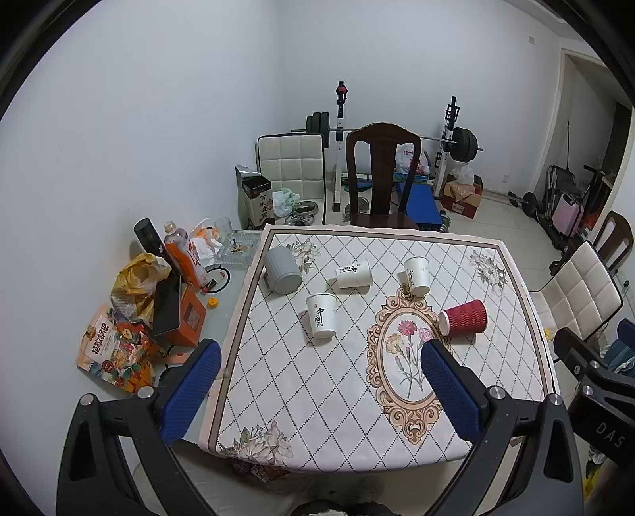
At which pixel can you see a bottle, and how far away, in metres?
[181,254], 0.561 metres

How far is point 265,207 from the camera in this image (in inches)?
47.85

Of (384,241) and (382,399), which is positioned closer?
(382,399)

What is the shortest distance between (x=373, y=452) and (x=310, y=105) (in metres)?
2.409

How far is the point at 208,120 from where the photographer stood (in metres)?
0.772

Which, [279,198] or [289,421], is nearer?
[289,421]

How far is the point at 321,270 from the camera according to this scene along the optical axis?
0.698 metres

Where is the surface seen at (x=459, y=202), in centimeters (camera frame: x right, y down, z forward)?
(134.6, -63.5, 199.6)

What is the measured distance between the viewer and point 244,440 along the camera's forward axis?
1.293ft

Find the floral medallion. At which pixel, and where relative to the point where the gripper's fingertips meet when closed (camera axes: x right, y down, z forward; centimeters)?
(409, 357), offset (20.9, 17.0, 37.9)

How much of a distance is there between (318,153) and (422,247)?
914mm

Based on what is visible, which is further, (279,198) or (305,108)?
(305,108)

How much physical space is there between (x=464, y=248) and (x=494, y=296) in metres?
0.209

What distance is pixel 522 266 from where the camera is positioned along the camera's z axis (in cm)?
160.0

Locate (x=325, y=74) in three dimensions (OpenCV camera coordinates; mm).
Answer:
(61, -1715, 1651)

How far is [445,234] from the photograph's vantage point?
2.572 ft

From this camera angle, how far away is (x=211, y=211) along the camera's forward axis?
0.928 meters

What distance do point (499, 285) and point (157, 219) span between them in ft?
3.553

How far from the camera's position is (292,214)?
138.2 centimetres
